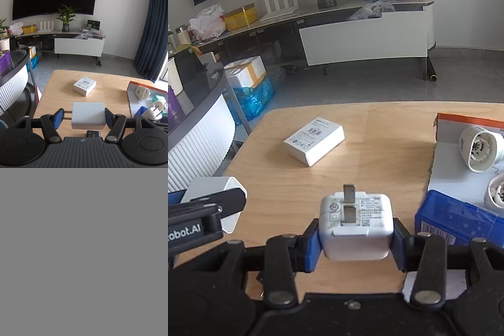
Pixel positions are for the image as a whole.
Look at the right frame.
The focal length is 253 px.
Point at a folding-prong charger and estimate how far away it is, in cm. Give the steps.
Pixel: (356, 226)
Endpoints: (319, 223), (393, 223)
Size in the image = 393 - 319 = 74 px
Real size ≈ 3.5 cm
Distance = focal length · real size / size in the image = 253 · 3.5 / 74 = 12.0 cm
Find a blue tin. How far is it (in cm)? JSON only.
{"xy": [464, 219], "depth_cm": 19.4}
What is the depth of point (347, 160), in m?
0.357
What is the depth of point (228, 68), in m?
1.199
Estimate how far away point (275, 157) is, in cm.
38.9
